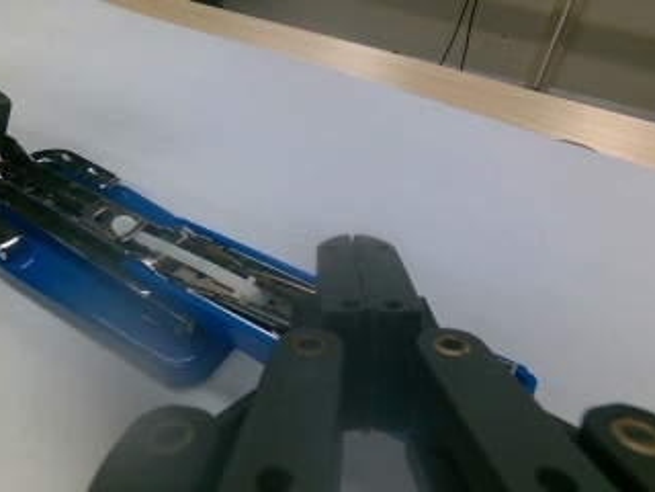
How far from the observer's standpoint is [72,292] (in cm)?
14.8

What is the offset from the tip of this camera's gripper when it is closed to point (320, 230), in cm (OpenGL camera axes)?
(-0.8, 1.3, -7.7)

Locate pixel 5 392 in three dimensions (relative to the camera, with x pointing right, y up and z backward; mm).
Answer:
(-99, -45, -132)

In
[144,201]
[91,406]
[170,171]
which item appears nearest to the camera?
[91,406]

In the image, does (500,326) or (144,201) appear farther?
(144,201)

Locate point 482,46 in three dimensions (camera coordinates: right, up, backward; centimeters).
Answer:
(43.5, 56.3, -126.3)

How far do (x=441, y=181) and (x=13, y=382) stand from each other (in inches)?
7.43

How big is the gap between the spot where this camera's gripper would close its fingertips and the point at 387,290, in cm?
3.2

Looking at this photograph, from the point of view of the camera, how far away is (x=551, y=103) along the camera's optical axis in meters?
0.326

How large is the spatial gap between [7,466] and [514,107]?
0.338 meters

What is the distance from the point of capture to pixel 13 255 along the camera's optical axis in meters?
0.156

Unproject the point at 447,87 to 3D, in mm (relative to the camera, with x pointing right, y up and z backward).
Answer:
(90, 120, -337)

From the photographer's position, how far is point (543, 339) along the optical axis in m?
0.157

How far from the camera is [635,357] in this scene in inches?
6.03

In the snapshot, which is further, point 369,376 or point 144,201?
point 144,201

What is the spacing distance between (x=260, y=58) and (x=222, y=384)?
0.797ft

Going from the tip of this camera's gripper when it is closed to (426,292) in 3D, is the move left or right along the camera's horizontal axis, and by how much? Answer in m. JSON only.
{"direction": "right", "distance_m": 0.032}

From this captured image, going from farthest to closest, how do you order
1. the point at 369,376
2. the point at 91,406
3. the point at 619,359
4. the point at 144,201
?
the point at 144,201 → the point at 619,359 → the point at 91,406 → the point at 369,376

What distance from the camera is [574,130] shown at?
0.988ft

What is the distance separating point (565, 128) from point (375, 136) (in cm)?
14.7

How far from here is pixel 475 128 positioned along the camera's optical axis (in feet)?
0.834

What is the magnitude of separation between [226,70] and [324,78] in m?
0.066

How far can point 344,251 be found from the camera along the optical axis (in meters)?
0.093

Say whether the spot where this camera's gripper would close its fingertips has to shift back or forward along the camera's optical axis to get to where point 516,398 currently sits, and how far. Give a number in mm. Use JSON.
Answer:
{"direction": "back", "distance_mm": 57}

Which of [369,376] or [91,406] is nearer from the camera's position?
[369,376]

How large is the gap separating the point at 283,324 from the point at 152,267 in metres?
0.046

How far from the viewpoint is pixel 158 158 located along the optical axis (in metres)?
0.221
